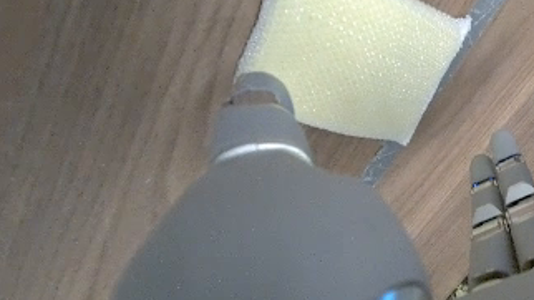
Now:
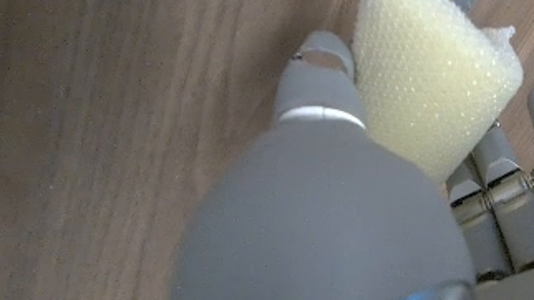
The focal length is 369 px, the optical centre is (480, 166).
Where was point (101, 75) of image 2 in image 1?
[79, 74]
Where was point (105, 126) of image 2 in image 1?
[77, 124]
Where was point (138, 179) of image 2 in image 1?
[106, 179]
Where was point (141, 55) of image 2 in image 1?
[123, 59]
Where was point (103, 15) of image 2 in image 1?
[87, 17]
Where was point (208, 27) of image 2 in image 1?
[195, 38]
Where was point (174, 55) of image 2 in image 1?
[158, 62]
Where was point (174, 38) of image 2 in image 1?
[159, 46]
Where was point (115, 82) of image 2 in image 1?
[92, 82]
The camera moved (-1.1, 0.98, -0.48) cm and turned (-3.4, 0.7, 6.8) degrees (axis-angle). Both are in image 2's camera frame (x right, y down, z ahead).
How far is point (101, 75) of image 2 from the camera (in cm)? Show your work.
Match in image 1: (79, 74)
Lens distortion: small, but non-square pixels can throw off triangulation
Estimated depth ≈ 13.3 cm
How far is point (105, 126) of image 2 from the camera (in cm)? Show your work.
Match in image 1: (77, 124)
Lens distortion: small
Corrected for the turn = (77, 124) rotated by (3.4, -0.7, -6.8) degrees = (62, 150)
Shift in x = 62 − 105 = -43 px
Pixels from centre = 62 − 480 = -418 px
Depth = (focal length × move right − pixels from centre × move ahead) ÷ shift = (369 × (-1.1) − (-418) × (-0.48)) ÷ (-43) = (-405.9 − 200.64) ÷ (-43) = -606.54 ÷ (-43) = 14.1 cm
